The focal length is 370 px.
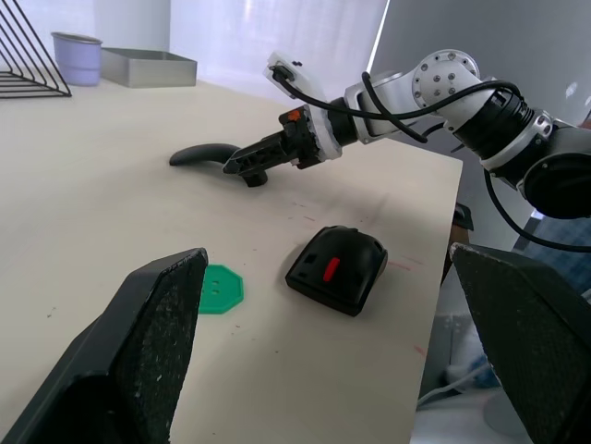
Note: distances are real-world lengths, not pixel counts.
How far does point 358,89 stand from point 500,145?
0.439 ft

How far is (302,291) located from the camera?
25.0 centimetres

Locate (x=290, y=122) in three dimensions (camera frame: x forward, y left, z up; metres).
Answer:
(0.360, 0.007, 0.098)

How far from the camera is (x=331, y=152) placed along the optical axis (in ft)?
1.18

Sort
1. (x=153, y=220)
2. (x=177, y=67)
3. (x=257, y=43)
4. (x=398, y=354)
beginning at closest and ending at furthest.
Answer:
(x=398, y=354)
(x=153, y=220)
(x=177, y=67)
(x=257, y=43)

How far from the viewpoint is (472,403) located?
15.14 inches

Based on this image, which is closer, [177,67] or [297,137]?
[297,137]

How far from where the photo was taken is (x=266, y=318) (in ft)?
0.74

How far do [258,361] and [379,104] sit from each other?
23.8 centimetres

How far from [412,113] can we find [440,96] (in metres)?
0.03

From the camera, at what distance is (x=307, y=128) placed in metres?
0.35

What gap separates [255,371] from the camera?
0.622 ft

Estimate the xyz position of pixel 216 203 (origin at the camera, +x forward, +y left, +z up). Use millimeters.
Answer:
(350, 78, 18)

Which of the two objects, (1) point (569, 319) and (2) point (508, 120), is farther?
(2) point (508, 120)

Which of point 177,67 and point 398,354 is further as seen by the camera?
point 177,67

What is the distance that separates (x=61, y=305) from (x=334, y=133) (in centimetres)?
26.3

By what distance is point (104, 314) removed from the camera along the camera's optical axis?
6.4 centimetres

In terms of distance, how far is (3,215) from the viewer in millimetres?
263

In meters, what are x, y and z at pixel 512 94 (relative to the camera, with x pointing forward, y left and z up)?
(0.304, -0.180, 0.107)

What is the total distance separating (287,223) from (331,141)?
0.294ft

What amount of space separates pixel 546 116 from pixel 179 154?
1.169 ft

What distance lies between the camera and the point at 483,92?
0.992ft

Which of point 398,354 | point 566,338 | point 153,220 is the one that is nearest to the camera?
point 566,338
